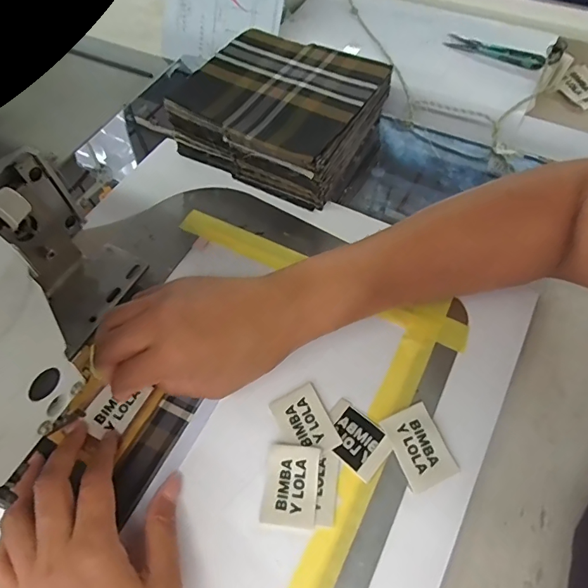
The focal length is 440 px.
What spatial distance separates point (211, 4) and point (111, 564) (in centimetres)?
57.9

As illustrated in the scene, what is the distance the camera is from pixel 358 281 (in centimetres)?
28.9

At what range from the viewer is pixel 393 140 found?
1.490 ft

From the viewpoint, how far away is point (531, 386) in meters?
0.34

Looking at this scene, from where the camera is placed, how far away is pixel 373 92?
0.41m

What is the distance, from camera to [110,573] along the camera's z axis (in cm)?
22.8

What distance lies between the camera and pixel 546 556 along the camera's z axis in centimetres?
28.1

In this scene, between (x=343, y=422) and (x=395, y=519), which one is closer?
(x=395, y=519)

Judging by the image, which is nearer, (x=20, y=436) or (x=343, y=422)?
(x=20, y=436)

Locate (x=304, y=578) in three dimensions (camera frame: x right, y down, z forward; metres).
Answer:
(0.006, 0.170, 0.261)

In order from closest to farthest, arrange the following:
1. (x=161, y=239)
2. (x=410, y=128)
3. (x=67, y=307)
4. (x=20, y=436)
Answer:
1. (x=20, y=436)
2. (x=67, y=307)
3. (x=161, y=239)
4. (x=410, y=128)

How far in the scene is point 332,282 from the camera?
11.33 inches

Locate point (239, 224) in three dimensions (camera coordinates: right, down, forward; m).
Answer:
(-0.051, -0.064, 0.407)

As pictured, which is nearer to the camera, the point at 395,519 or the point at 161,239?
the point at 395,519

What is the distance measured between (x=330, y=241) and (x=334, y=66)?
178 millimetres

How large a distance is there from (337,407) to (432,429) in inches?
2.59

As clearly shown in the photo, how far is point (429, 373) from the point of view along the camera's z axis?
32.4 centimetres

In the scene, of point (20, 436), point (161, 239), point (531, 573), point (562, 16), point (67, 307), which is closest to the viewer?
point (20, 436)

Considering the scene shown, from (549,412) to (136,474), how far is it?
0.30 m

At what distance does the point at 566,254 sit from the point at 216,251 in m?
0.27

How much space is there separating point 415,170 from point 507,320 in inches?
6.90

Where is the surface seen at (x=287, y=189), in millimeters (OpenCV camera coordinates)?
(-6, -97, 409)

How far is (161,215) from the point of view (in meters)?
0.42
